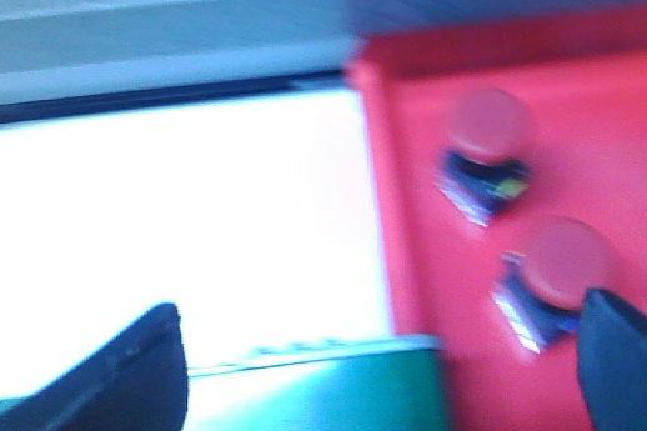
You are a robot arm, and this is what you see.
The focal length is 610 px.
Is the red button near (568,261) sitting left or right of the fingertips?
Right.

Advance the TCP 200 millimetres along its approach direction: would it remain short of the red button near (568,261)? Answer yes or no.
No.

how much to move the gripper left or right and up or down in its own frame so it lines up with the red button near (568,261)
Right 76 millimetres, then down 50 millimetres.

